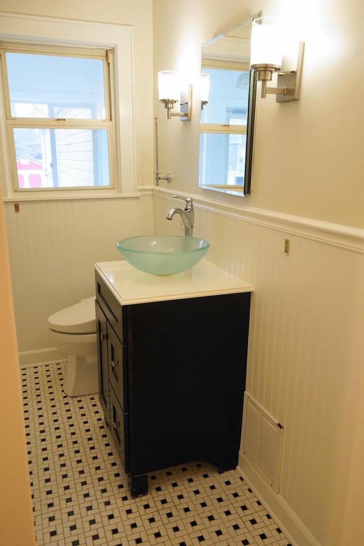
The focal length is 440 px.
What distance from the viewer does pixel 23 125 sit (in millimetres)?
2662

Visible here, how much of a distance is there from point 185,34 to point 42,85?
965 mm

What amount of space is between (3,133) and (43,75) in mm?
433

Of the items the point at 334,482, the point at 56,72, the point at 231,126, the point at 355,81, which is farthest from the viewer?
the point at 56,72

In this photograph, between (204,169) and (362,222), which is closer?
(362,222)

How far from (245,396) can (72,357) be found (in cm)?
112

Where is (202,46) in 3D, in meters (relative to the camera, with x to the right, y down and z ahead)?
(0.10, -1.05, 2.03)

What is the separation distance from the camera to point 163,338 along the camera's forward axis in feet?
5.58

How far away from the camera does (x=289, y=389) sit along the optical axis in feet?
5.17

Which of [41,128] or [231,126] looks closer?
[231,126]

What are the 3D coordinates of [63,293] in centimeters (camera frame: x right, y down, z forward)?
(-79, 13, 290)

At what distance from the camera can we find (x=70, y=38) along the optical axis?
2.53 meters

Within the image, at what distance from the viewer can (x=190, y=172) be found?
92.0 inches

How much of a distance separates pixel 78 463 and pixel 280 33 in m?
1.94

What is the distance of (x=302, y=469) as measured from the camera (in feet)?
5.03

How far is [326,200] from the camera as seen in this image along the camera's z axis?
132cm

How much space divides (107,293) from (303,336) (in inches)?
34.3

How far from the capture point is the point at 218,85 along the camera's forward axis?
191 centimetres

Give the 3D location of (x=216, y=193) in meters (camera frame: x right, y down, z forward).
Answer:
(0.16, -0.37, 2.05)

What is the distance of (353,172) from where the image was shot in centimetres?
120

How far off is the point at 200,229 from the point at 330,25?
117cm

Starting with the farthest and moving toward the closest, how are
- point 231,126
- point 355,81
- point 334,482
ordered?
point 231,126 → point 334,482 → point 355,81
